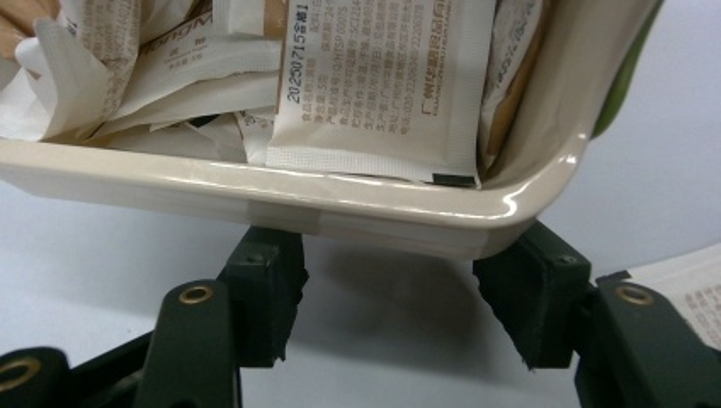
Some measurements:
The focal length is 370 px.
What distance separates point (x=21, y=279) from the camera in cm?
13.6
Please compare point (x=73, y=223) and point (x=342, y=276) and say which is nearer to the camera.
point (x=342, y=276)
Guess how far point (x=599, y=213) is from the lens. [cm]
12.0
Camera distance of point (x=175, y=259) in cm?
13.1
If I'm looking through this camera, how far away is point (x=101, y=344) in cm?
12.1
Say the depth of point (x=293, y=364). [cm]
11.1
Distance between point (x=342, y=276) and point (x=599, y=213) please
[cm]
8.6
